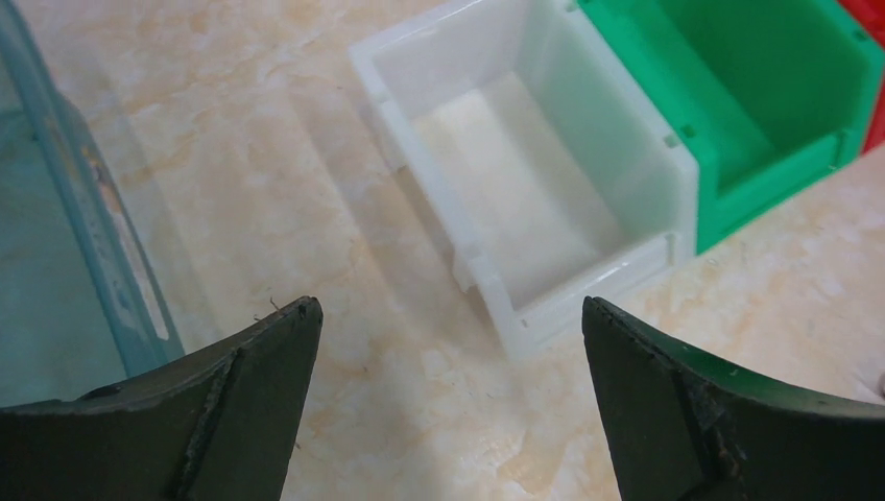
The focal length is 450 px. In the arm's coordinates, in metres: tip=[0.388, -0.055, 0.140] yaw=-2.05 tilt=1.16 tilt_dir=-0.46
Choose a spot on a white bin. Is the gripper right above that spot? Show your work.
White bin: pixel (526, 130)
Going straight down, the gripper lands at: (460, 343)
Gap right in the picture: about 0.045 m
Gap up in the picture: about 0.138 m
Picture right, in the arm's axes = (cos(yaw), sin(yaw)) = (cos(-2.05), sin(-2.05)) = (-0.461, -0.887)
Picture up, in the arm's axes = (-sin(yaw), cos(yaw)) = (0.887, -0.461)
Move = gap right * picture right + gap up * picture up = 0.045 * (-0.461, -0.887) + 0.138 * (0.887, -0.461) = (0.102, -0.104) m
New position = tip + move = (0.388, -0.055) + (0.102, -0.104) = (0.490, -0.159) m
Length of the move = sqrt(0.102^2 + (-0.104)^2) = 0.146 m
Lined up (within 0.02 m)? 0.146 >= 0.02, so no
